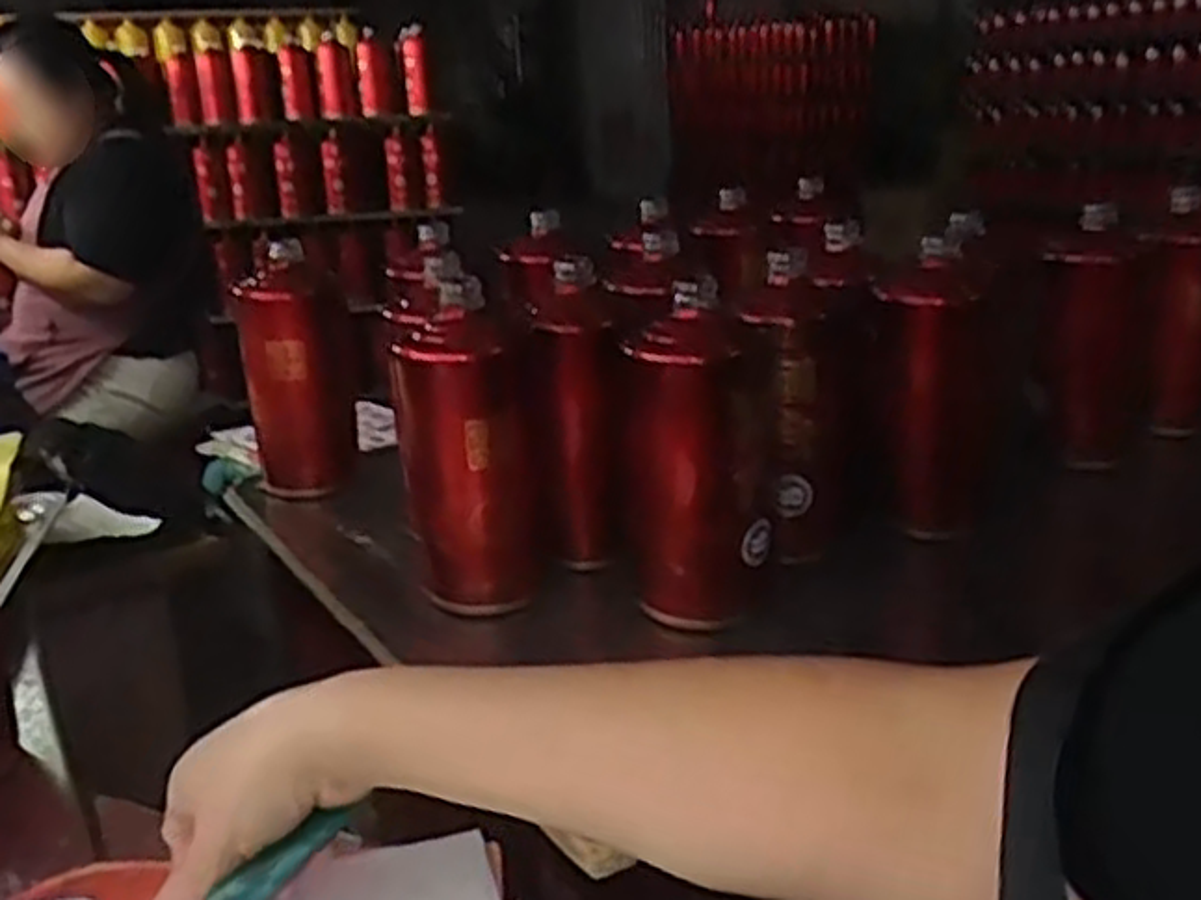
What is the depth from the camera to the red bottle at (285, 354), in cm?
94.7
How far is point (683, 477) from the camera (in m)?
0.67
